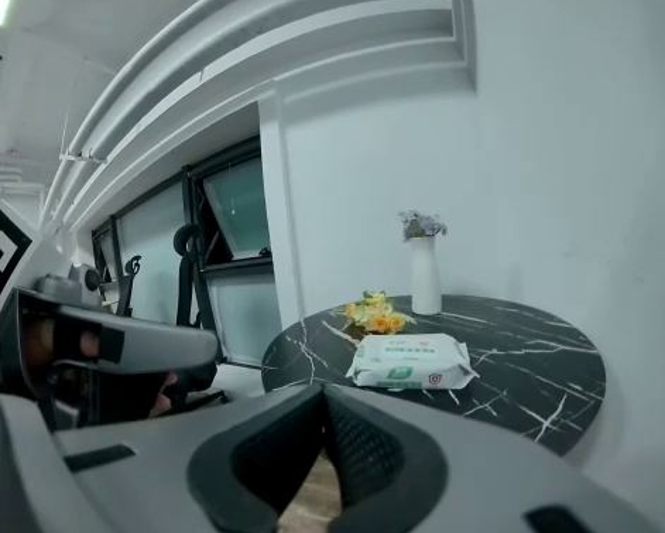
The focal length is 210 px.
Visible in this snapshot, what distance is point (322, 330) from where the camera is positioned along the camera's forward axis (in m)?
0.60

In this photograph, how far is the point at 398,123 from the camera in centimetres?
84.0

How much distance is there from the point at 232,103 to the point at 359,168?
85.6cm

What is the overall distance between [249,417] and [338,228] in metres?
0.93

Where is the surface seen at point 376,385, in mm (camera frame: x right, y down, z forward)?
(69, 183, 296)

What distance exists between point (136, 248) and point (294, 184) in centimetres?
224.5

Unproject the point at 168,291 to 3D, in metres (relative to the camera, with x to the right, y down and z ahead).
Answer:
(-1.614, 0.227, 1.776)

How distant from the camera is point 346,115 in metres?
0.90

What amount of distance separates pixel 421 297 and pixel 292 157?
867mm

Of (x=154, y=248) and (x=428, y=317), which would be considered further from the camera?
(x=154, y=248)

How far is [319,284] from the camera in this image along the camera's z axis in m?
1.01

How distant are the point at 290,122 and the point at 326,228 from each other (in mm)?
593

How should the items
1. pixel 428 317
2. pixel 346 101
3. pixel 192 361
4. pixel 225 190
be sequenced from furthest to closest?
pixel 225 190 → pixel 346 101 → pixel 428 317 → pixel 192 361

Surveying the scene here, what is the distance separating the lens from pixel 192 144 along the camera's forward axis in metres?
1.20

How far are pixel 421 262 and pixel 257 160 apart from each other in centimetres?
139.9

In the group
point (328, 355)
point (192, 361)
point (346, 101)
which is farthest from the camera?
point (346, 101)

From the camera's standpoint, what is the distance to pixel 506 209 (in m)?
0.73

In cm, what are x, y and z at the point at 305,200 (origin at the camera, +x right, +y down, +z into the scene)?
(-12.7, -31.8, 99.2)

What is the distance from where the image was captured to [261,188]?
4.871 ft

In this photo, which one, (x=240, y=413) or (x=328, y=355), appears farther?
(x=328, y=355)

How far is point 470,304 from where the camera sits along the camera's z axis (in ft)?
2.10

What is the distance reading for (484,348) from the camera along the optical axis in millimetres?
365

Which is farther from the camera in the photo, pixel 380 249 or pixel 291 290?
pixel 291 290
